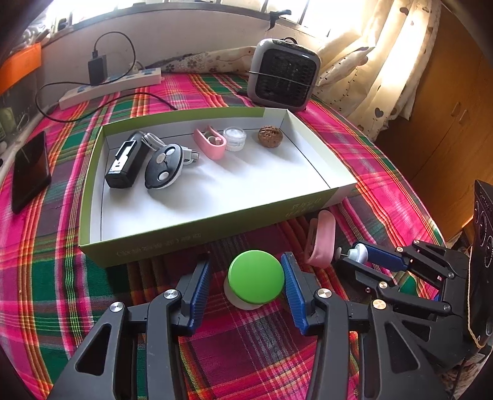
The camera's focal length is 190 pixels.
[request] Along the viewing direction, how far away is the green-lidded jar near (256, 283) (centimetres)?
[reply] 10.2 centimetres or so.
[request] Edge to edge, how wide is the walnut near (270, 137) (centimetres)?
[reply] Somewhere near 3.1 centimetres.
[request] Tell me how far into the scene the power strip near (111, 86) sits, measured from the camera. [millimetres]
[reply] Roughly 259 millimetres from the viewpoint.
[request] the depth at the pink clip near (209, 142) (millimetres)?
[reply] About 181 millimetres.
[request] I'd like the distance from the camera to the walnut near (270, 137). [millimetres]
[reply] I'd say 213 millimetres.
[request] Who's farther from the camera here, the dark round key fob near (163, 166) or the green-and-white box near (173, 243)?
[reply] The dark round key fob, it's more distant.
